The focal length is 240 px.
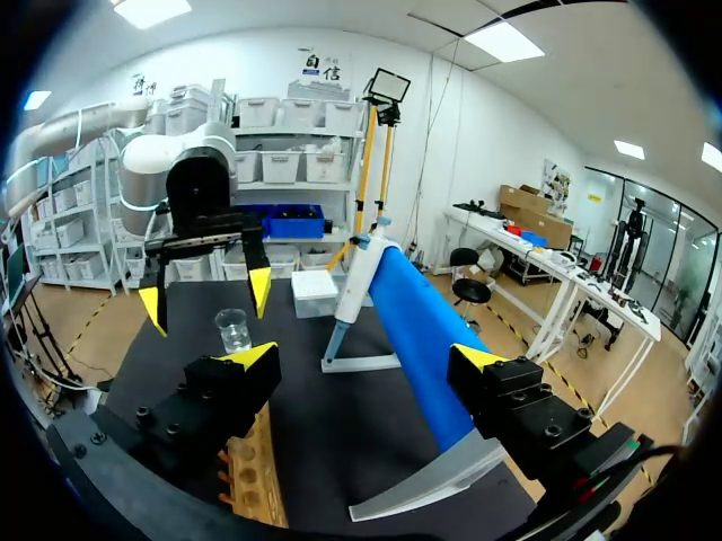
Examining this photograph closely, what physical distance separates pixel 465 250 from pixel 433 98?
1.759 meters

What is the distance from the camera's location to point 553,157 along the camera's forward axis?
289.2 cm

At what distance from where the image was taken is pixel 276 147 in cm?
182.7

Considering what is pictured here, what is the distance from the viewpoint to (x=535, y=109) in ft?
8.023

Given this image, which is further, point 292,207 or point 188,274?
point 292,207

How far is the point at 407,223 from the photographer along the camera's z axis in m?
2.623

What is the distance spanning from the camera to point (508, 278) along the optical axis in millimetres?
2784

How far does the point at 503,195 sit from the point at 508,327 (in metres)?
1.771

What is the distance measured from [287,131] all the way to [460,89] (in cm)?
214.0

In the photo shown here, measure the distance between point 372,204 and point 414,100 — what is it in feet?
4.103

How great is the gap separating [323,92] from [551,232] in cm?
302.8

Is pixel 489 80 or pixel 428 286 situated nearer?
pixel 428 286

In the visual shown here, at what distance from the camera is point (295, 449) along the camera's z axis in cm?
25.7

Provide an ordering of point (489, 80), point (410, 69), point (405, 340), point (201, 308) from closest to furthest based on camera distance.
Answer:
1. point (405, 340)
2. point (201, 308)
3. point (410, 69)
4. point (489, 80)

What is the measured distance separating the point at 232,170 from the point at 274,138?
1.916 meters

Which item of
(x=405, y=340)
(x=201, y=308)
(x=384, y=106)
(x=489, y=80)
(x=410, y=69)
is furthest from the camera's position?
(x=489, y=80)

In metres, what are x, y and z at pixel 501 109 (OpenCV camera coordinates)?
(1.834, -2.073, 2.338)

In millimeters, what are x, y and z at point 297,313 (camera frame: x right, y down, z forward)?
(-165, 123, 550)

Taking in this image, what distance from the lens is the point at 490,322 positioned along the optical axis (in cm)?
190.1

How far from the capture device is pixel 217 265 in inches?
66.45

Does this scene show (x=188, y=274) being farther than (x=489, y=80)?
No

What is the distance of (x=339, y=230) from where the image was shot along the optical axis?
2002 mm

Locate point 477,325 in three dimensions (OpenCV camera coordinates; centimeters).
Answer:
(96.3, 53.6, 184.3)
